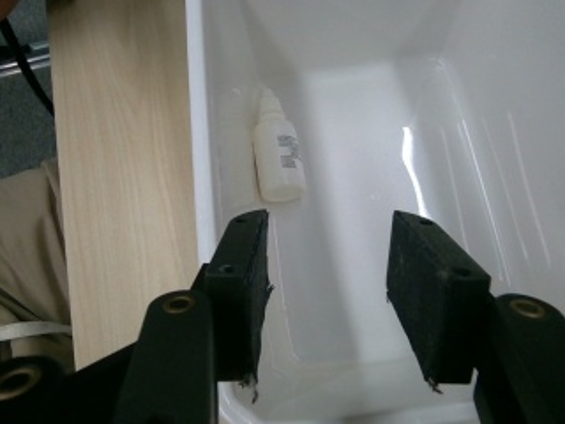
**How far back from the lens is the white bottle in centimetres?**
26.7

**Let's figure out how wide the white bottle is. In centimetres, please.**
3.0

